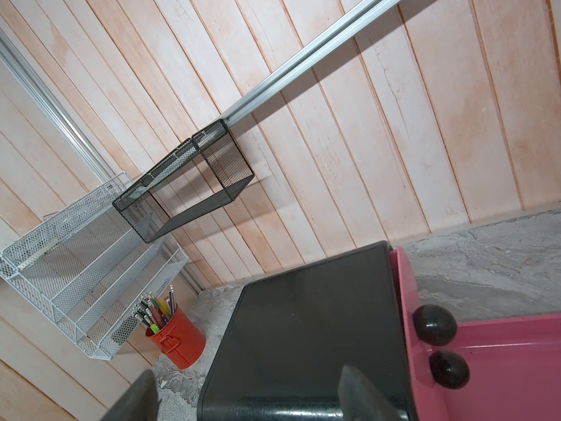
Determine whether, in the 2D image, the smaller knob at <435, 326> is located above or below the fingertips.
The smaller knob at <435, 326> appears above the fingertips in the 2D image.
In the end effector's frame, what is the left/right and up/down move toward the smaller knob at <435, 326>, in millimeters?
The gripper should go 146 millimeters right and 70 millimeters down.
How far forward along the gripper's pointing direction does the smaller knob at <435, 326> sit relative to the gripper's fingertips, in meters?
0.099 meters more.
